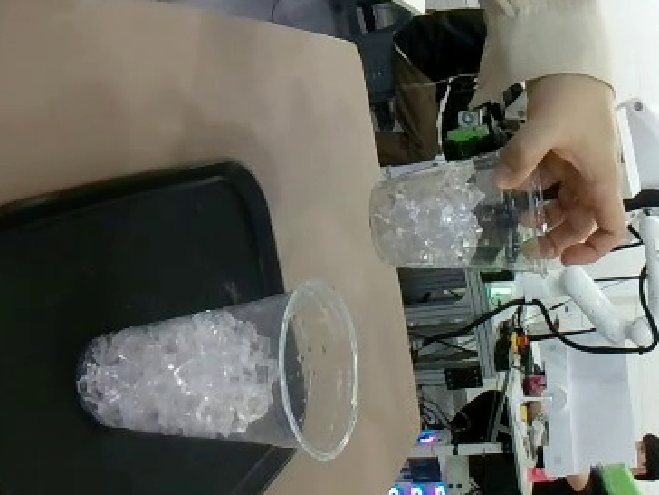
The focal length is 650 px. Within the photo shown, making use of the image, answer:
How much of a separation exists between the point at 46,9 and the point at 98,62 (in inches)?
2.20

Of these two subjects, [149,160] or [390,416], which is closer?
[149,160]

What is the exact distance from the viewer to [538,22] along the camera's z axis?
1.330 feet

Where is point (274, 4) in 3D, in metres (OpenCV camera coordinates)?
(-0.243, -0.999, 2.569)

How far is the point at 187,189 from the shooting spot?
491 mm

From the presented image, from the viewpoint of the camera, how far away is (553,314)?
9.460 ft

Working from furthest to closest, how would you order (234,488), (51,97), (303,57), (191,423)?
(303,57) → (234,488) → (51,97) → (191,423)

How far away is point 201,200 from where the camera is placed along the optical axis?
0.507 metres

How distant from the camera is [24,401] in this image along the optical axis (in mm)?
323

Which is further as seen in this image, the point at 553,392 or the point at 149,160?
the point at 553,392

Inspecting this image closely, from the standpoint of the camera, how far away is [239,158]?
568 mm

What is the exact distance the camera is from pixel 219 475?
48.5 centimetres

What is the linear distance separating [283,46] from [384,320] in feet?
1.325

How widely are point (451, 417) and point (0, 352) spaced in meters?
2.999

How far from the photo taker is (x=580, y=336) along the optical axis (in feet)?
8.880

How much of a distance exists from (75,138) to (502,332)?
2.496 metres

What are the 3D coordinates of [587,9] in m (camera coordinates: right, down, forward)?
(0.167, -0.164, 0.396)
